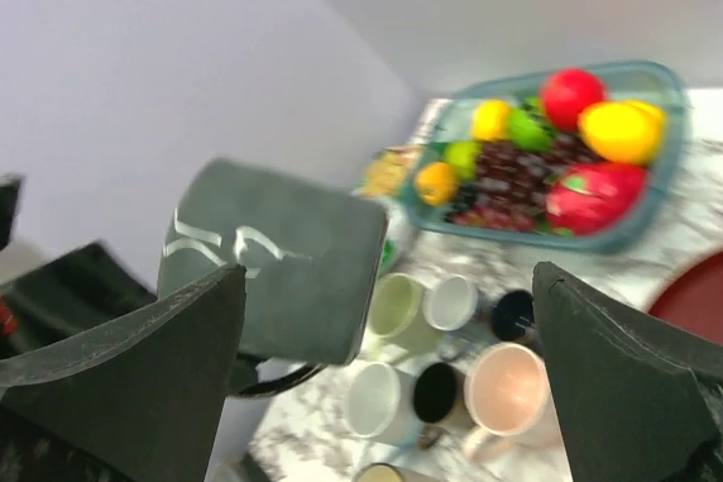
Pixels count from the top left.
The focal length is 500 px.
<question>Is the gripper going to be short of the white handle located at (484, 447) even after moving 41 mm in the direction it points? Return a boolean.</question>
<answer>True</answer>
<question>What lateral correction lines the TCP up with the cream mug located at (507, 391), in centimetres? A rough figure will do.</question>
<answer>11 to the right</answer>
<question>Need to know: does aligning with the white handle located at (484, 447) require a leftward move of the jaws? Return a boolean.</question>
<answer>False</answer>
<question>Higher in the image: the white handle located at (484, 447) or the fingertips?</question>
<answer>The fingertips</answer>
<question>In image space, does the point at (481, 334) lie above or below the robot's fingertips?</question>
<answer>Below</answer>
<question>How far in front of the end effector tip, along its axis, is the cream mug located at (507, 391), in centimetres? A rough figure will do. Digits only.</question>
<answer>11</answer>
